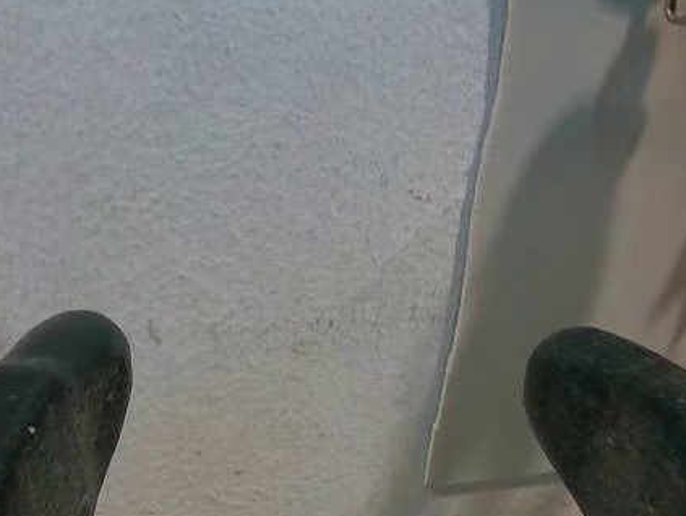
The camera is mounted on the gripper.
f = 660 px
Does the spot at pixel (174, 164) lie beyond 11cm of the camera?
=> Yes
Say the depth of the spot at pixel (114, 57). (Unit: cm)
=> ~16.4cm
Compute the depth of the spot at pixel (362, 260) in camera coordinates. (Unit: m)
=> ~0.208m
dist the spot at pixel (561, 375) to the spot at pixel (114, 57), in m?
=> ~0.130m
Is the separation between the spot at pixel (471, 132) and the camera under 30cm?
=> Yes
